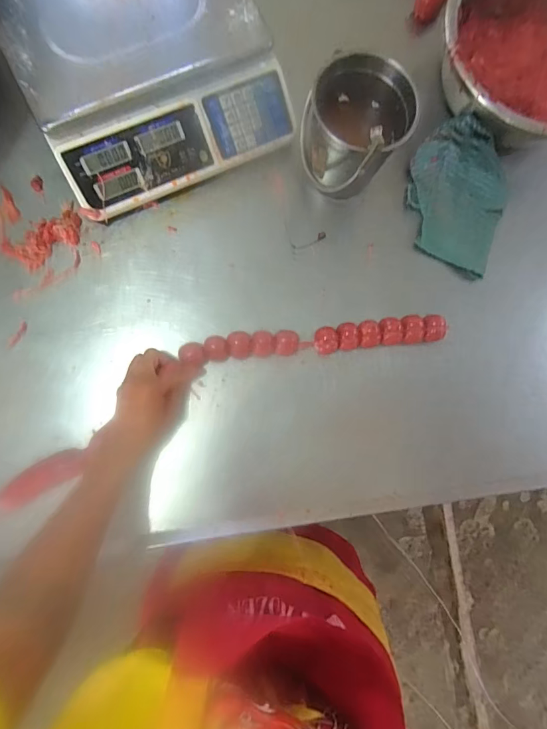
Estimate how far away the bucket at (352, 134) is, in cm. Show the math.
Edge pixels: (355, 52), (355, 195)
Actual size ≈ 19.3 cm
Size in the image = 195 - 52 = 143 px
Focal length ≈ 400 px
Distance = focal length × actual size / size in the image = 400 × 19.3 / 143 = 54.0 cm
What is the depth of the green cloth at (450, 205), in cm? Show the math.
Edge pixels: (474, 114), (430, 257)
Actual size ≈ 22.4 cm
Size in the image = √((474 - 430)² + (257 - 114)²) = 150 px
Distance = focal length × actual size / size in the image = 400 × 22.4 / 150 = 59.7 cm
